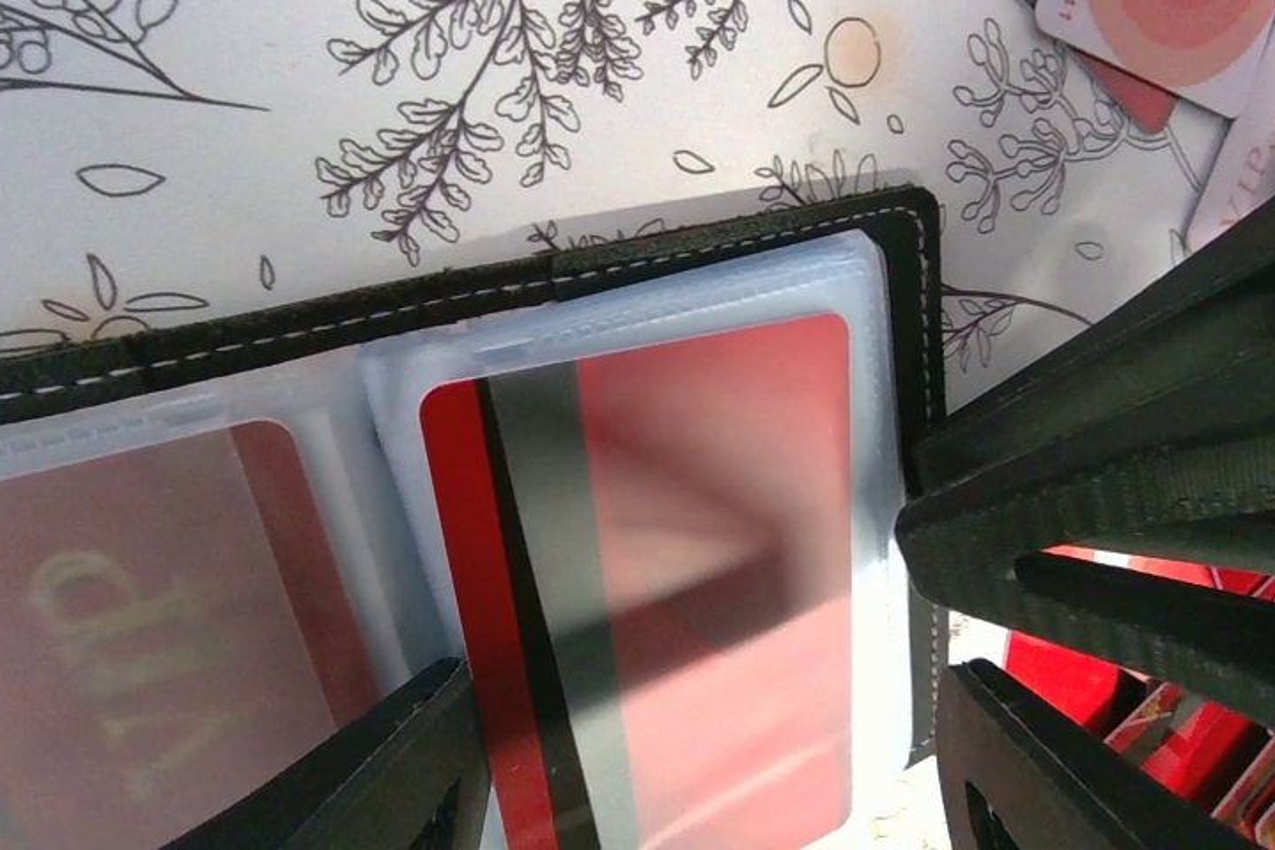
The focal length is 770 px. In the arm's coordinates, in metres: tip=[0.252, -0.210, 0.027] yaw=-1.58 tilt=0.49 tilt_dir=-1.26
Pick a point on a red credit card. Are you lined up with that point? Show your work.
Red credit card: at (695, 569)
Going straight down, the gripper lands at: (677, 648)
Gap right in the image ≈ 0.003 m
Gap up in the image ≈ 0.012 m
Image right, in the arm's axes = (cos(yaw), sin(yaw)) = (cos(-1.58), sin(-1.58)) = (-0.009, -1.000)
Image up, in the arm's axes = (-sin(yaw), cos(yaw)) = (1.000, -0.009)
Move = gap right * image right + gap up * image up = 0.003 * (-0.009, -1.000) + 0.012 * (1.000, -0.009) = (0.012, -0.003) m
Goal = tip + move = (0.252, -0.210) + (0.012, -0.003) = (0.264, -0.213) m
Length of the move = sqrt(0.012^2 + (-0.003)^2) = 0.012 m
Lined up (within 0.02 m)? 0.012 < 0.02, so yes
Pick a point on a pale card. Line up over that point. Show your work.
Pale card: at (1171, 34)
Going straight down, the gripper lands at: (677, 648)
Gap right in the image ≈ 0.093 m
Gap up in the image ≈ 0.085 m
Image right, in the arm's axes = (cos(yaw), sin(yaw)) = (cos(-1.58), sin(-1.58)) = (-0.009, -1.000)
Image up, in the arm's axes = (-sin(yaw), cos(yaw)) = (1.000, -0.009)
Move = gap right * image right + gap up * image up = 0.093 * (-0.009, -1.000) + 0.085 * (1.000, -0.009) = (0.084, -0.094) m
Goal = tip + move = (0.252, -0.210) + (0.084, -0.094) = (0.336, -0.304) m
Length of the move = sqrt(0.084^2 + (-0.094)^2) = 0.126 m
Lined up before moving (within 0.02 m)? 0.126 >= 0.02, so no
